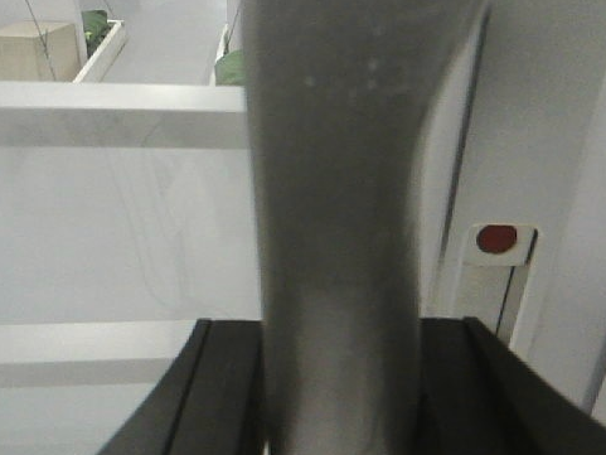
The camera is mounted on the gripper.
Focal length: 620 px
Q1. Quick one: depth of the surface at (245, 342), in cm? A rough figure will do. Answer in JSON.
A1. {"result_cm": 10}

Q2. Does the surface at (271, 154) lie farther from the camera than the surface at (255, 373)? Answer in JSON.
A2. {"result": false}

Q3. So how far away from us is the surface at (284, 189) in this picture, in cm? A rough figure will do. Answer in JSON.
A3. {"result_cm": 7}

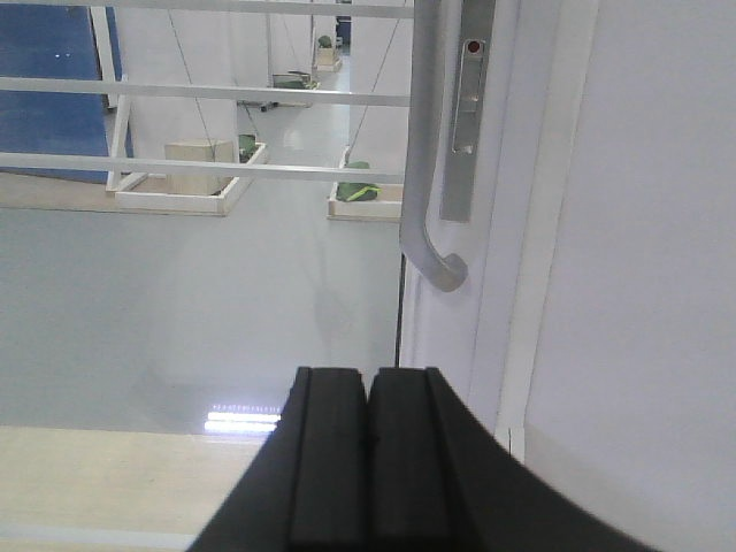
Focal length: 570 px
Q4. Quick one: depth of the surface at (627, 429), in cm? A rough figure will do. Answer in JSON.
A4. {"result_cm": 61}

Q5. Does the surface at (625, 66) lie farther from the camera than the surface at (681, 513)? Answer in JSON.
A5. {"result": false}

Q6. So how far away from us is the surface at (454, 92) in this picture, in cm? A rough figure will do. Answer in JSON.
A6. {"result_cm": 46}

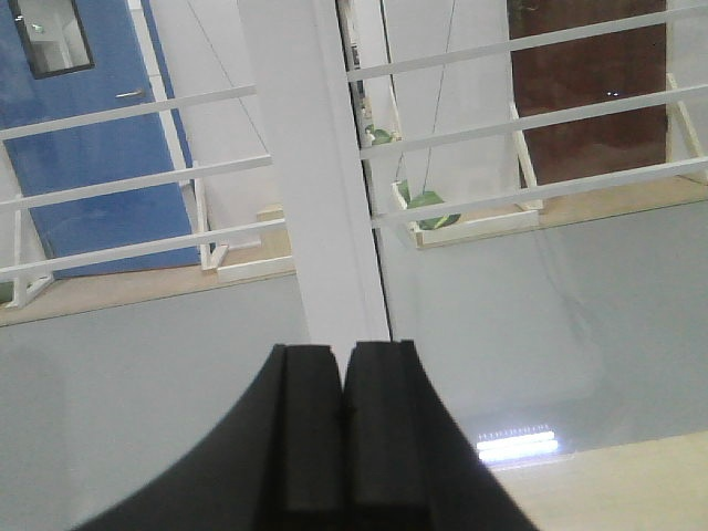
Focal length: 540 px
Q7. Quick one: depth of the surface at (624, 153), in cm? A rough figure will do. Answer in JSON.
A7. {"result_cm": 50}

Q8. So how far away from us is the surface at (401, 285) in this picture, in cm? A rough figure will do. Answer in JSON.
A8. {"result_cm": 53}

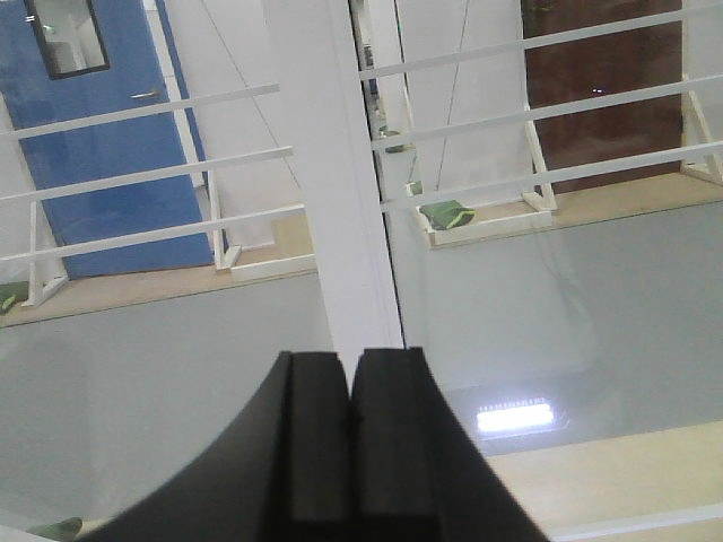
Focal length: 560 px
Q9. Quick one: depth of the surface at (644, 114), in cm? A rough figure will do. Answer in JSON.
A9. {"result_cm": 53}

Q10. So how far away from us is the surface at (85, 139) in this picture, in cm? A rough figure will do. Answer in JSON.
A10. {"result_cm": 59}

